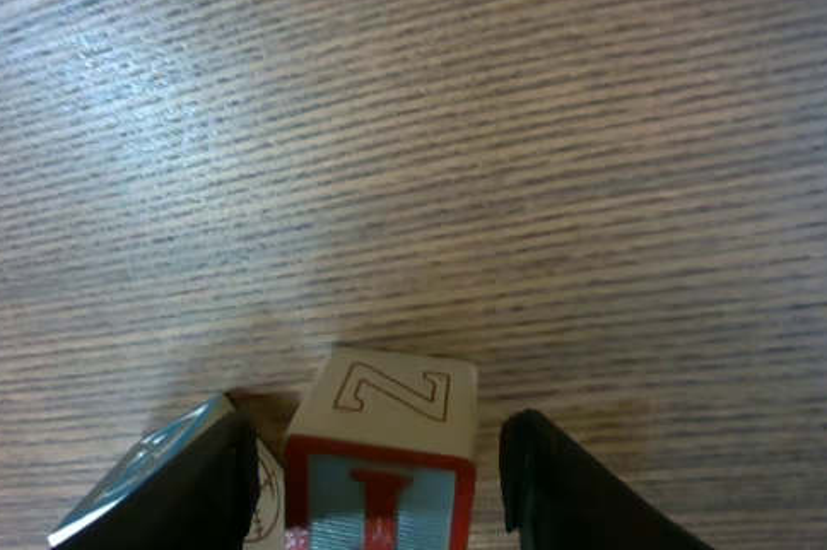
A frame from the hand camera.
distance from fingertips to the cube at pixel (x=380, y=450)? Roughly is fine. The fingertips are 13 mm from the cube at pixel (x=380, y=450).
